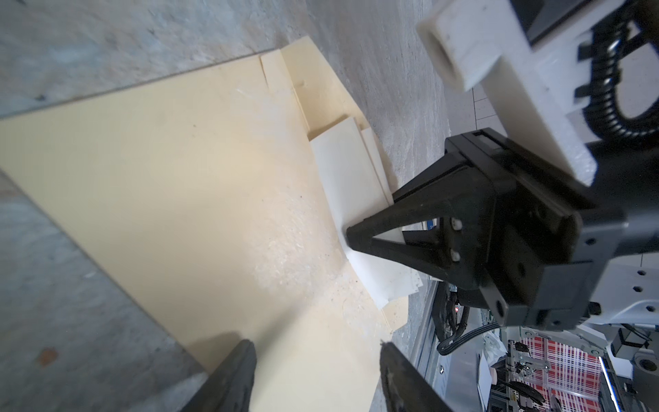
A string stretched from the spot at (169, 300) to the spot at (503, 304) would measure 143 millimeters.
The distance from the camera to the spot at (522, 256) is 101 millimeters.
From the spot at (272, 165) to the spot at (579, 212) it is 121 millimeters.
